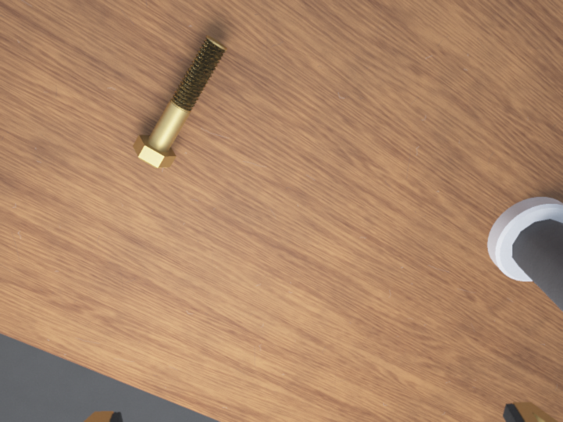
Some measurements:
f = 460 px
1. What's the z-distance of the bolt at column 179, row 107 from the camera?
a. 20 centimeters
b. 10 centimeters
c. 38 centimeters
c
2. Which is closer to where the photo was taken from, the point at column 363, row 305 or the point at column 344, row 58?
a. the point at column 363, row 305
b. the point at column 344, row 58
b
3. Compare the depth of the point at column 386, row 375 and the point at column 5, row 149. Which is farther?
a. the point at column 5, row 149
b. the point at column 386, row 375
b
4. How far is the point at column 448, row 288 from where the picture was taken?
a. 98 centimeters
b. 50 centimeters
b
